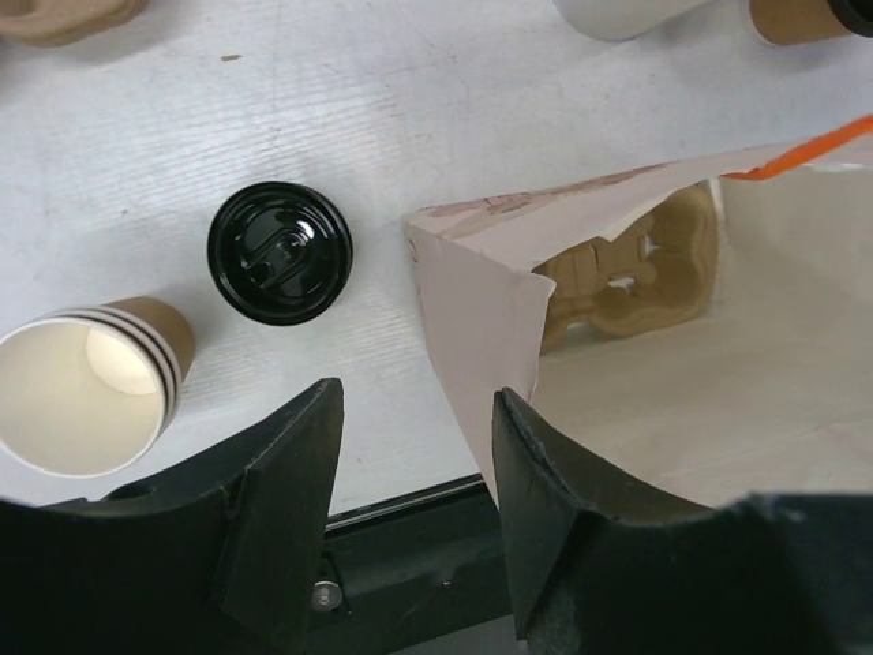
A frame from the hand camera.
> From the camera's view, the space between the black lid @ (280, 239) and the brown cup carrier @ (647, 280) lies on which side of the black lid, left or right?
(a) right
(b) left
(a)
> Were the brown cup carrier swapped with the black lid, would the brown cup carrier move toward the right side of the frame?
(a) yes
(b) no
(b)
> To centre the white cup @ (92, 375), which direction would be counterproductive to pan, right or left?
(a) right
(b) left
(a)
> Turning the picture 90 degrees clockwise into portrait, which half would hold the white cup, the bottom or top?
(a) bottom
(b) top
(b)
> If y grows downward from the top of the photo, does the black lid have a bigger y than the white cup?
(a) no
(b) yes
(a)
